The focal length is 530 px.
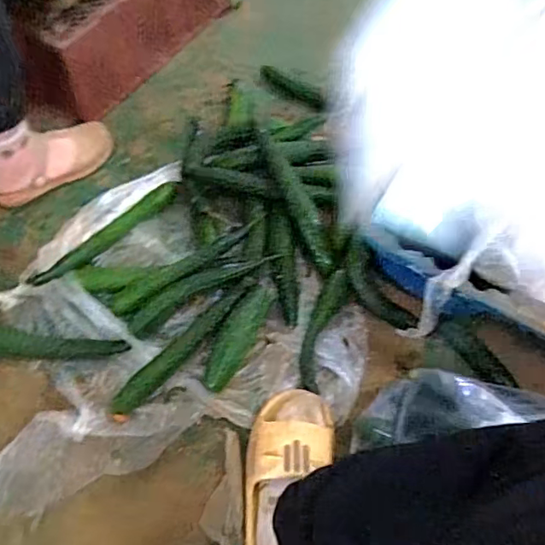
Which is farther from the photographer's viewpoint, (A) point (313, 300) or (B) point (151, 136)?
(B) point (151, 136)

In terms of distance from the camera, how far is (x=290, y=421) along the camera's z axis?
683 millimetres

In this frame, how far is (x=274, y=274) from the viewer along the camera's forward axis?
0.830 metres

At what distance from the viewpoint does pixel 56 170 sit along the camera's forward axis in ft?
2.995

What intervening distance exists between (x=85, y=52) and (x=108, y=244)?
0.372 m

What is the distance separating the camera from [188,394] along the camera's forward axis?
75.1 centimetres

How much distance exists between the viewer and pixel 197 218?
34.75 inches

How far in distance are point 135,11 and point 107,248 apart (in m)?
0.482

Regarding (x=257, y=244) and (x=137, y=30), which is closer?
(x=257, y=244)

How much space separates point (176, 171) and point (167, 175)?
0.059 ft

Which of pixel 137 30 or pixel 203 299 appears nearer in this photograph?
pixel 203 299

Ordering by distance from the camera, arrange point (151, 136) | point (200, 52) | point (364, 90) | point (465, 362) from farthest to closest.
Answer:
point (200, 52)
point (151, 136)
point (465, 362)
point (364, 90)

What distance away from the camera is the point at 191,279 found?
0.812 meters

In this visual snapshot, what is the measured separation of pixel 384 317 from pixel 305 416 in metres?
0.197

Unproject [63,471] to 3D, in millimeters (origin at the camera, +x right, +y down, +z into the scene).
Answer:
(-273, 260, 694)

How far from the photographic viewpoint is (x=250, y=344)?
2.552ft

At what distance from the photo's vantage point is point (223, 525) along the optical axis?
66.6 cm

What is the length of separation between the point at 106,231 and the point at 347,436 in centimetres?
49.1

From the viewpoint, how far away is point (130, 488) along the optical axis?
0.689 meters

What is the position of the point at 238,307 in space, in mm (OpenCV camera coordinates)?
(-50, 52, 782)

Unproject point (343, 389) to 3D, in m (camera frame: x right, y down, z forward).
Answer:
(0.099, 0.161, 0.734)

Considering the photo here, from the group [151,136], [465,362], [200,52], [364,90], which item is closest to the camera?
[364,90]

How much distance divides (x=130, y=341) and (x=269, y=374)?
21.0cm
